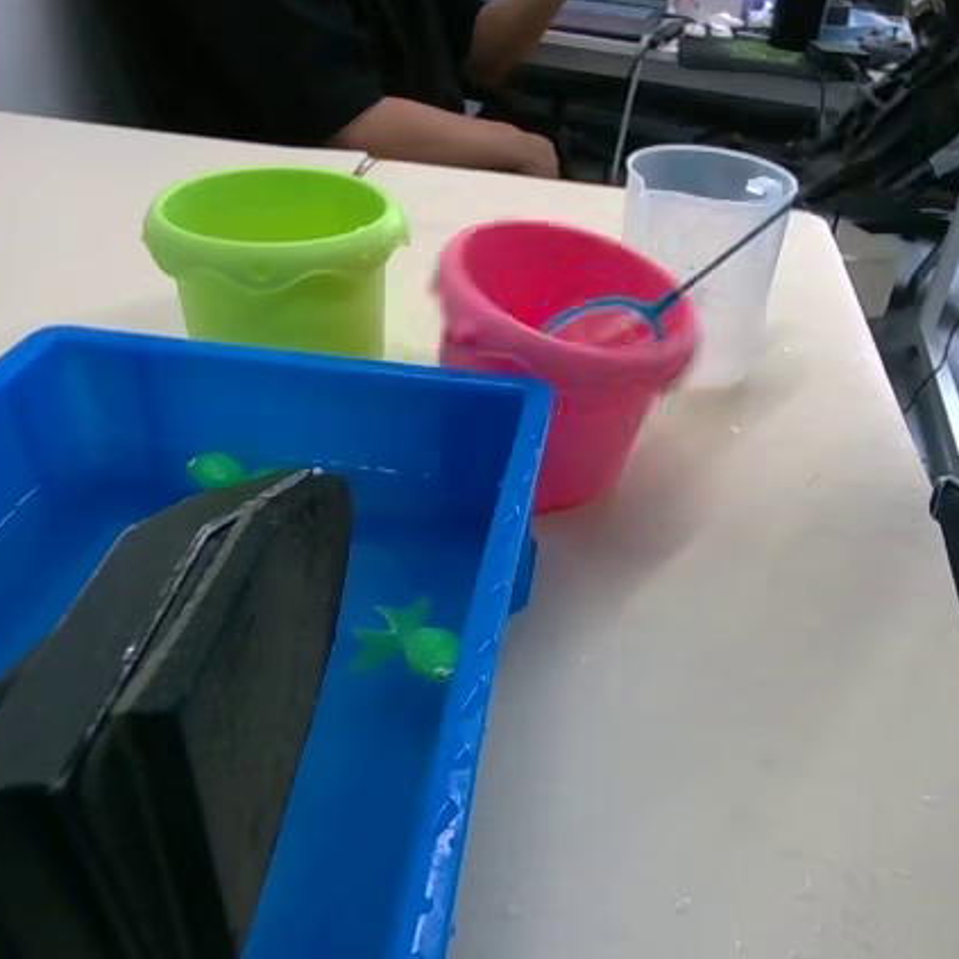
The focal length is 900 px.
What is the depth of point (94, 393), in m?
0.319
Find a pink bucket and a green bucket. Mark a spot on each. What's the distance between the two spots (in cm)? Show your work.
Pink bucket: at (508, 275), depth ≈ 39.7 cm
Green bucket: at (275, 252), depth ≈ 35.2 cm
Difference across the image ≈ 8.7 cm
Depth difference = 39.7 − 35.2 = 4.5 cm
Straight-line distance = √(difference across the image² + depth difference²) = √(8.7² + 4.5²) = 9.8 cm
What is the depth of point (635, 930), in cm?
23.5
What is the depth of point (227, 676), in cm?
6.4
